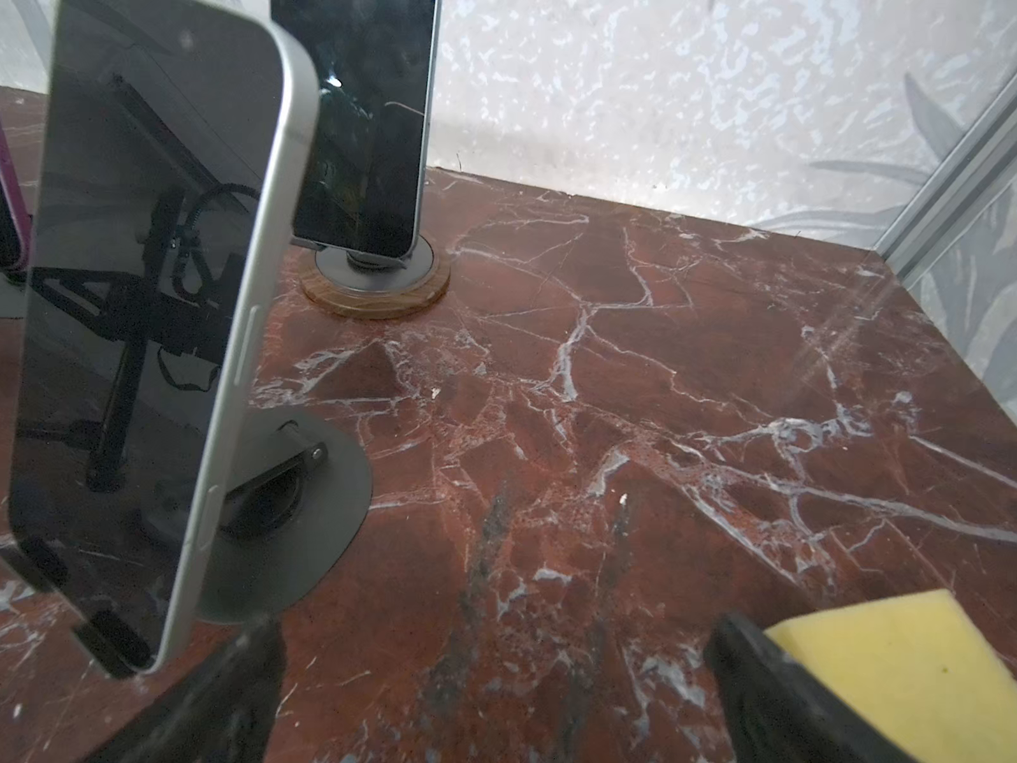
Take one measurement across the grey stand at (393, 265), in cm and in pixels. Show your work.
True size ~ 6.7 cm
Endpoints: (323, 274), (433, 261)
Size in the image = sqrt((433 - 323)**2 + (274 - 261)**2) = 111 px
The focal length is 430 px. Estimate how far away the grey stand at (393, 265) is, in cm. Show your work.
Distance from the camera = focal length * true size / size in the image = 430 * 6.7 / 111 = 26.0 cm
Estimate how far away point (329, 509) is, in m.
0.18
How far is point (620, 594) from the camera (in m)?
0.17
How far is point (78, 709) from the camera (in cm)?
12.9
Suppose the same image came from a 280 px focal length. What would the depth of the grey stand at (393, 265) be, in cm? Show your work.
Distance from the camera = focal length * true size / size in the image = 280 * 6.7 / 111 = 16.9 cm
